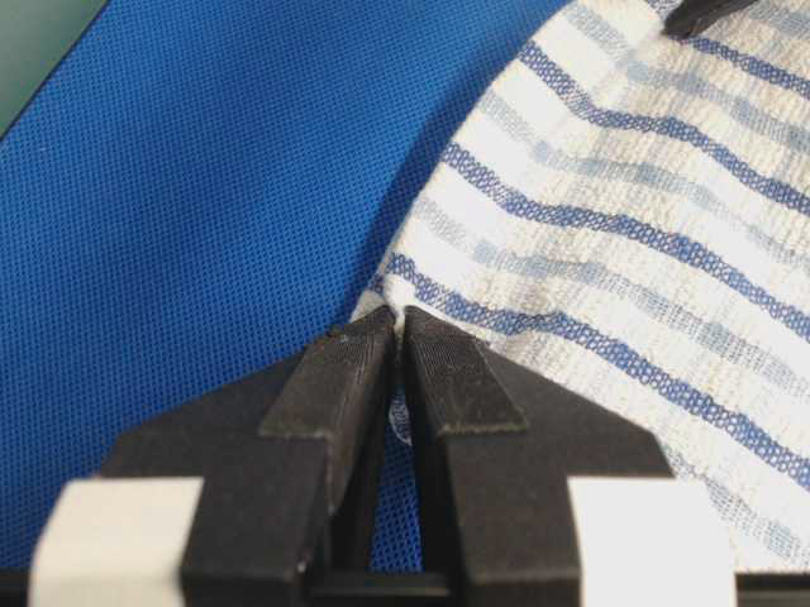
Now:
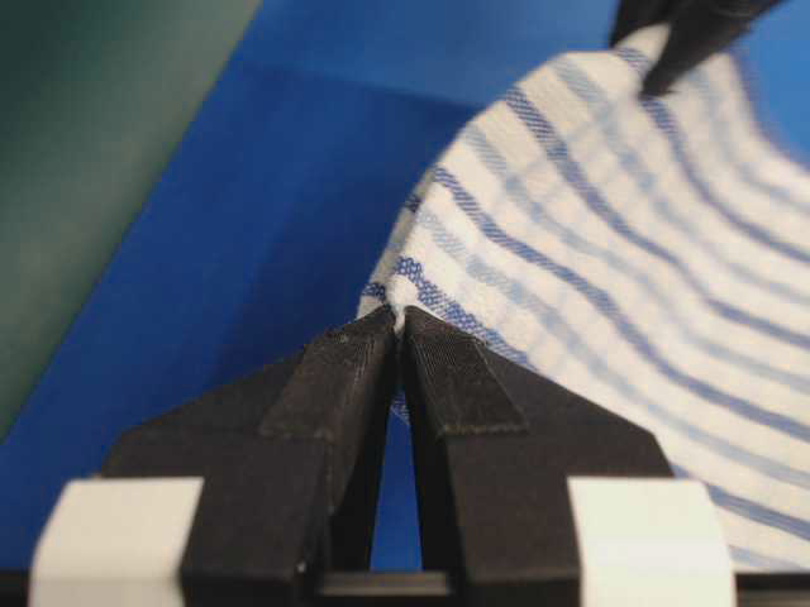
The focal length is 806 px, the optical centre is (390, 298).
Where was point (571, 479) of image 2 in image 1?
on the gripper
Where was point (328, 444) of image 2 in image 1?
on the gripper
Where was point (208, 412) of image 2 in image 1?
on the gripper
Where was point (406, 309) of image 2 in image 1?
moved
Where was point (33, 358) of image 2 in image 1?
out of view
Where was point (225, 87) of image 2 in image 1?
out of view
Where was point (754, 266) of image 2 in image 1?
out of view
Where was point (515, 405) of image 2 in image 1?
on the gripper
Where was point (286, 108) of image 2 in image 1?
out of view
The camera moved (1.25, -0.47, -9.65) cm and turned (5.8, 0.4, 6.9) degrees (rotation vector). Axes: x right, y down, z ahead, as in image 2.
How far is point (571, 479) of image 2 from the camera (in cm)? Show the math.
Same point in image 1: it moves with the camera, so can't triangulate
Depth ≈ 8.4 cm
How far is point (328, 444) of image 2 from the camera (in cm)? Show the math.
Same point in image 1: it moves with the camera, so can't triangulate
Depth ≈ 9.2 cm
